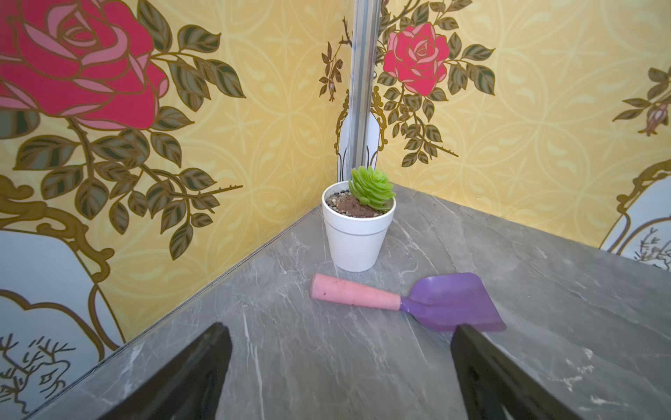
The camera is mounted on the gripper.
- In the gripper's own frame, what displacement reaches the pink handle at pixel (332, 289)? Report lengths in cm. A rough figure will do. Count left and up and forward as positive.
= [1, -10, 12]
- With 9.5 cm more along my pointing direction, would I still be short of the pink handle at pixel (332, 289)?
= yes
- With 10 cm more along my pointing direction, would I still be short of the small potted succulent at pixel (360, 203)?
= yes
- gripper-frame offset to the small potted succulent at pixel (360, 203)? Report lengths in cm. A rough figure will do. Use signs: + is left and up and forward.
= [-3, -4, 19]
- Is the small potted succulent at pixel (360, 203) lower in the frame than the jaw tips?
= no
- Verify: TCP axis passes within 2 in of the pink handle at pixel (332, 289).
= no
